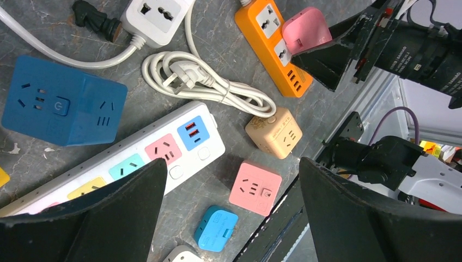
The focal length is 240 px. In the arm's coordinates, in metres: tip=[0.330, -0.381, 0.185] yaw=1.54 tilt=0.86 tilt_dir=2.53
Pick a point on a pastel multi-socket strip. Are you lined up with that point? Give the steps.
Pastel multi-socket strip: at (163, 150)
Going straight down, the gripper lands at: (164, 127)
Error right in the picture ≈ -0.002 m
Error up in the picture ≈ -0.026 m
Picture right, in the arm's axes = (cos(yaw), sin(yaw)) = (cos(1.54), sin(1.54)) = (0.031, 1.000)
Picture up, in the arm's axes = (-sin(yaw), cos(yaw)) = (-1.000, 0.031)
Move = error right · picture right + error up · picture up = -0.002 · (0.031, 1.000) + (-0.026) · (-1.000, 0.031) = (0.026, -0.003) m
Goal = tip + move = (0.330, -0.381) + (0.026, -0.003) = (0.356, -0.384) m
Distance to move = √(0.026² + (-0.003)²) = 0.026 m
Lined up (within 0.02 m)? 0.026 ≥ 0.02, so no
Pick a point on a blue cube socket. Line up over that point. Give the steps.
Blue cube socket: at (56, 106)
Going straight down, the gripper lands at: (164, 127)
Error right in the picture ≈ -0.092 m
Error up in the picture ≈ 0.032 m
Picture right, in the arm's axes = (cos(yaw), sin(yaw)) = (cos(1.54), sin(1.54)) = (0.031, 1.000)
Picture up, in the arm's axes = (-sin(yaw), cos(yaw)) = (-1.000, 0.031)
Move = error right · picture right + error up · picture up = -0.092 · (0.031, 1.000) + 0.032 · (-1.000, 0.031) = (-0.035, -0.091) m
Goal = tip + move = (0.330, -0.381) + (-0.035, -0.091) = (0.295, -0.472) m
Distance to move = √((-0.035)² + (-0.091)²) = 0.097 m
Lined up to begin with (within 0.02 m)? 0.097 ≥ 0.02, so no
